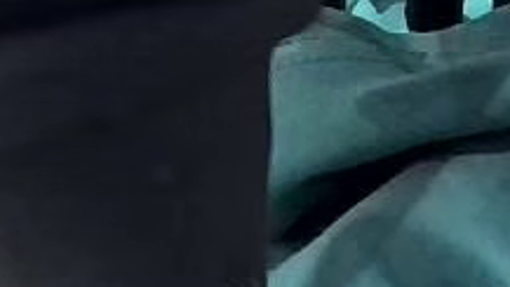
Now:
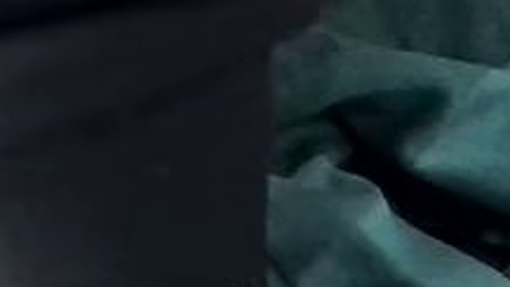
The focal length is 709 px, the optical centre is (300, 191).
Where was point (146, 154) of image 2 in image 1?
on the gripper
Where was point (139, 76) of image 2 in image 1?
on the gripper
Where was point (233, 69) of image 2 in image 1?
on the gripper
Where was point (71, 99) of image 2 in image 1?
on the gripper
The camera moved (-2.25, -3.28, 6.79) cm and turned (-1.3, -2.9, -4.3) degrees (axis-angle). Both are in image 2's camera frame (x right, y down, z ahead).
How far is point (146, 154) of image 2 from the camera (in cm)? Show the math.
Same point in image 1: it moves with the camera, so can't triangulate
Depth by eye ≈ 5.5 cm
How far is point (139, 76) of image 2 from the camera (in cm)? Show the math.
Same point in image 1: it moves with the camera, so can't triangulate
Depth by eye ≈ 5.1 cm
